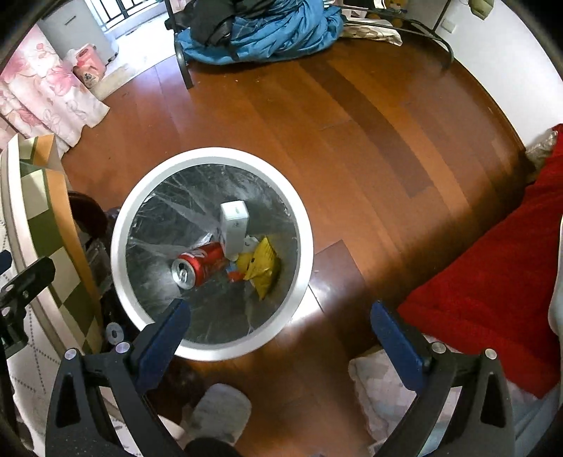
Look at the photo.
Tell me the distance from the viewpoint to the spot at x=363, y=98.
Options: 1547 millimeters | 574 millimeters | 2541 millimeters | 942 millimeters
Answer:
574 millimeters
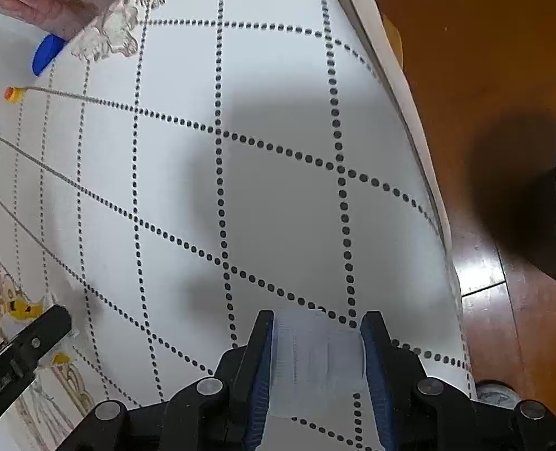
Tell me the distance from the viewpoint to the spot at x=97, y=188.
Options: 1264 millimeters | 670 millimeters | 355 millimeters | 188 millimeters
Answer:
188 millimeters
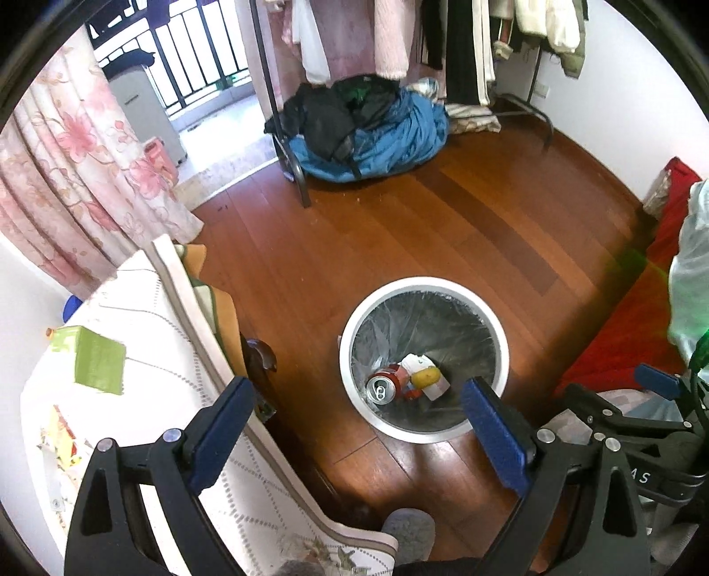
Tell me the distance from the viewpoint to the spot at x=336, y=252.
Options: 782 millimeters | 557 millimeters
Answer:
782 millimeters
